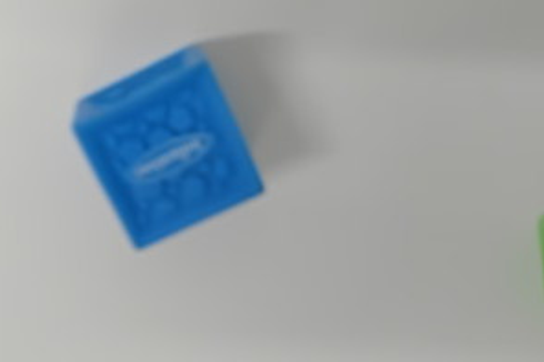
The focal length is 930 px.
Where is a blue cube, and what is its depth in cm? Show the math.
Position in the image: (160, 138)
Edges: (99, 179), (232, 116)
Size in the image = sqrt((232 - 99)^2 + (179 - 116)^2) = 147 px
True size: about 5.3 cm
Depth = focal length * true size / size in the image = 930 * 5.3 / 147 = 33.5 cm
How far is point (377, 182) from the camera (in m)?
0.39
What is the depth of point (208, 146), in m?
0.34
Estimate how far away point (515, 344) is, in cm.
41.7
